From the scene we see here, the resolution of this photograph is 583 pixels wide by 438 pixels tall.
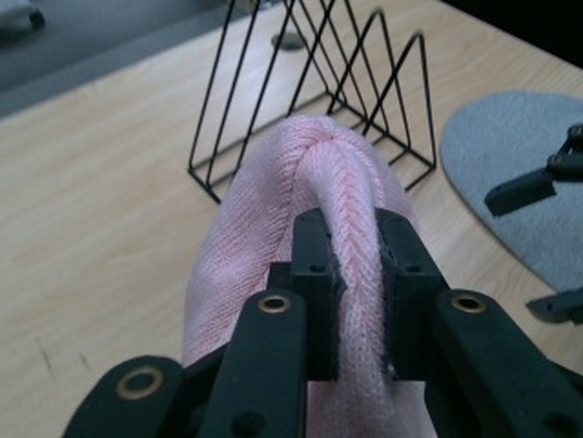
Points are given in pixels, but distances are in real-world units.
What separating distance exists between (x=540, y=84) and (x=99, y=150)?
51.8 cm

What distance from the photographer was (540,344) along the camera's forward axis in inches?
11.48

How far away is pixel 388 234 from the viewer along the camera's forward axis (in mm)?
92

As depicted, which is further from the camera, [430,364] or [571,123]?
[571,123]

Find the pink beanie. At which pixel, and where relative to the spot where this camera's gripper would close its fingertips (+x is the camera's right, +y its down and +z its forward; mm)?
(323,183), offset (-6, -17, 1)

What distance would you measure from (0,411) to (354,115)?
39.9 cm

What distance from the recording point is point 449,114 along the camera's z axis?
44.1 centimetres

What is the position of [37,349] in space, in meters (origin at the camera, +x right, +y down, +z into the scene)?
(-0.186, 0.095, 0.294)

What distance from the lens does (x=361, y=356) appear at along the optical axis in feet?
0.263

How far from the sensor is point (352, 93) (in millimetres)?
462

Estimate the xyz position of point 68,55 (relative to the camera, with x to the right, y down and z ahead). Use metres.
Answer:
(-0.833, -0.610, 1.495)

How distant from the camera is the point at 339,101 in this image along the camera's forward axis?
1.471 ft

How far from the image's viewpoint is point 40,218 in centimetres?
36.2

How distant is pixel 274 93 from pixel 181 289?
0.256m

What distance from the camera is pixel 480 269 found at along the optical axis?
0.330 meters

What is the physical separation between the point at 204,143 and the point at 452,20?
0.410m

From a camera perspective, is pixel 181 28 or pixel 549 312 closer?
pixel 549 312

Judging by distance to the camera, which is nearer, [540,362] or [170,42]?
[540,362]
